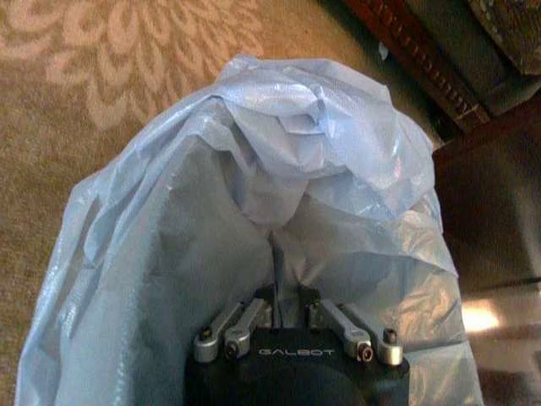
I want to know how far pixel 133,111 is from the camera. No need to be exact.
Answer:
35 centimeters
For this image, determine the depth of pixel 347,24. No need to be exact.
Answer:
78 centimeters
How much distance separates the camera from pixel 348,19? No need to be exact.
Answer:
79 centimeters
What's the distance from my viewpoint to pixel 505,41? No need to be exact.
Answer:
63 centimeters
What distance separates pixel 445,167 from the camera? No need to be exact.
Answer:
47 centimeters
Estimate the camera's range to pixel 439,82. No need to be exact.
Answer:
83 centimeters
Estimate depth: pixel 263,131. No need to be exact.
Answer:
14 centimeters
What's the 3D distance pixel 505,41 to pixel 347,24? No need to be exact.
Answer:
37 centimeters
